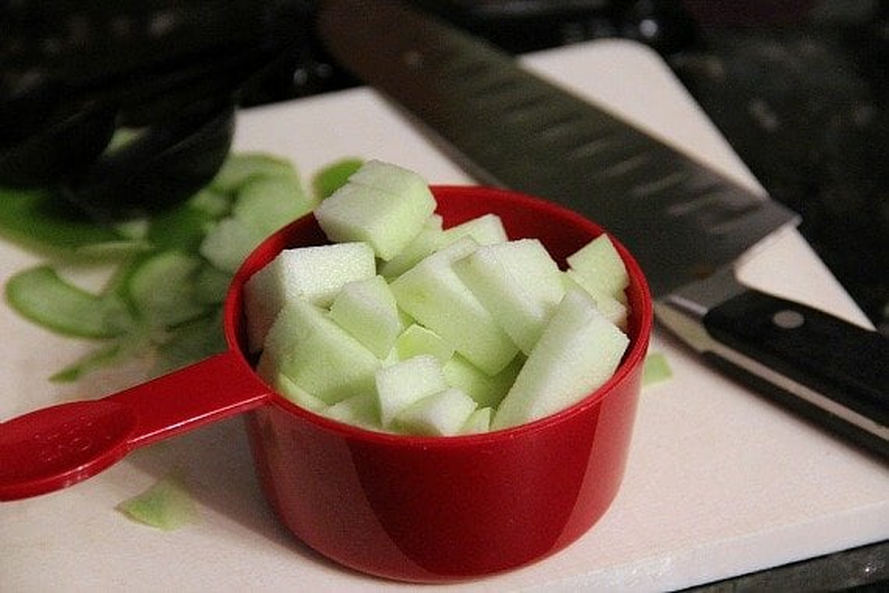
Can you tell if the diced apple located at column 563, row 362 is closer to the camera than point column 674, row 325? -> yes
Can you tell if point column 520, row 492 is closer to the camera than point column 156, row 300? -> yes
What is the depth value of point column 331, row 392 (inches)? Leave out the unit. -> 13.2
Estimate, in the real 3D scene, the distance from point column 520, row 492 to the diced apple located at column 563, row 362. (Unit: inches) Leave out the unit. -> 1.0
